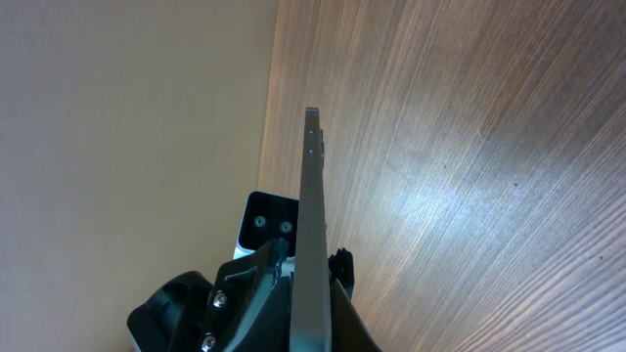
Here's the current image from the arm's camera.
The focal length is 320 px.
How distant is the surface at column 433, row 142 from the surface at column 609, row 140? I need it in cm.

Around 16.6 cm.

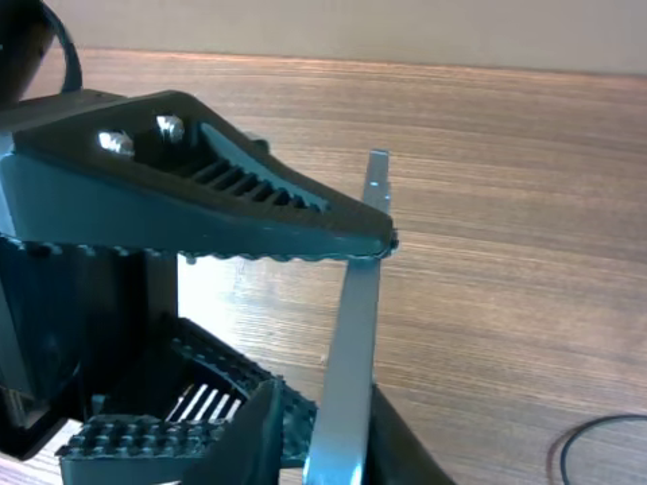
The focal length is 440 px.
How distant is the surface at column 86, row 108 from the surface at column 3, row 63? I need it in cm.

Around 9.3 cm.

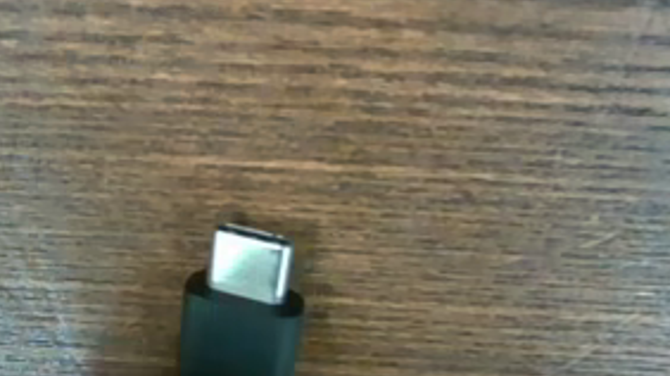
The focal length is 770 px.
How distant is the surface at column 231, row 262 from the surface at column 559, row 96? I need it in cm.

Around 3.5 cm.

